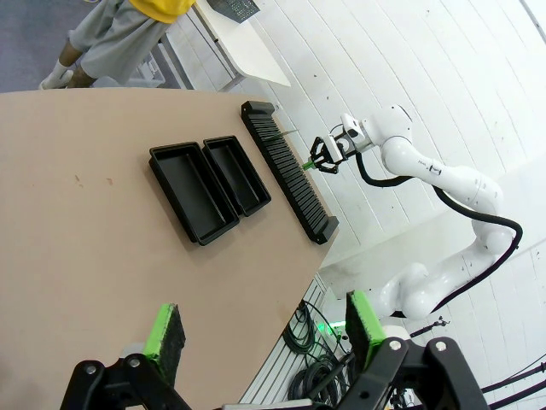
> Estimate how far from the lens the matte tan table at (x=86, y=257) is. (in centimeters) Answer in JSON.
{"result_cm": 35.2}
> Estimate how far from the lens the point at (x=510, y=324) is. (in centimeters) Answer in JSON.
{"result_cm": 174.6}
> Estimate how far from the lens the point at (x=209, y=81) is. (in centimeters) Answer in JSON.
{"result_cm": 230.1}
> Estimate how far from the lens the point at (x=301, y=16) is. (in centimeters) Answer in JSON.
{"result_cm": 187.1}
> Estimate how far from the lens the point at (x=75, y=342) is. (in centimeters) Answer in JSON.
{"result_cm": 28.8}
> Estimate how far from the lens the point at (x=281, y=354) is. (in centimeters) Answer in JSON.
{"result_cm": 81.2}
